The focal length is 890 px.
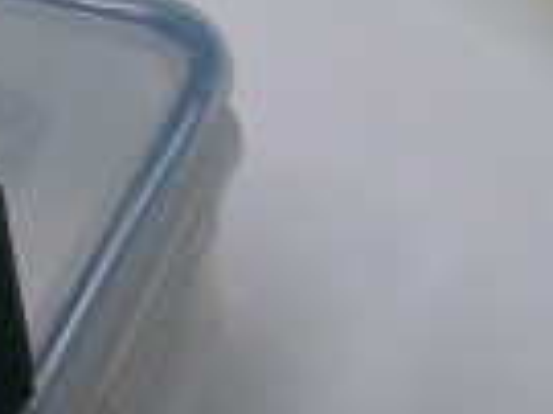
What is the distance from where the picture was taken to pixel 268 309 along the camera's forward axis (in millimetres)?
197

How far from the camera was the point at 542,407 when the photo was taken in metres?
0.180

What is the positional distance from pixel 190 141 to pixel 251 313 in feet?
0.211

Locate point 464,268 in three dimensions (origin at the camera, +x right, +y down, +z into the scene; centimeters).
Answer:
(4.4, 1.4, 20.4)

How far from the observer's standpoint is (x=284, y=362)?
188 millimetres

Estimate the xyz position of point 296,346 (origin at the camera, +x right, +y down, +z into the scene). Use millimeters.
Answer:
(5, 30, 191)

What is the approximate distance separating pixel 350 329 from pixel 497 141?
0.071 meters

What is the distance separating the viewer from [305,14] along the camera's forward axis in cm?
26.4

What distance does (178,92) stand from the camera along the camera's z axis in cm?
15.1

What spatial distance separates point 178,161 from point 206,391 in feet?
0.209

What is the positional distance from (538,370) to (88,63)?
0.363 ft

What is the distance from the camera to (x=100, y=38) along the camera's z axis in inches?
6.35

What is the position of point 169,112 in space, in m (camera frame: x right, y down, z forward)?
(-0.017, -0.015, 0.148)

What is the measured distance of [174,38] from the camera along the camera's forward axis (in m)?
0.158

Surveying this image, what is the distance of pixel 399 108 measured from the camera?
0.781 feet

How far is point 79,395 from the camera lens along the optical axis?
4.57 inches
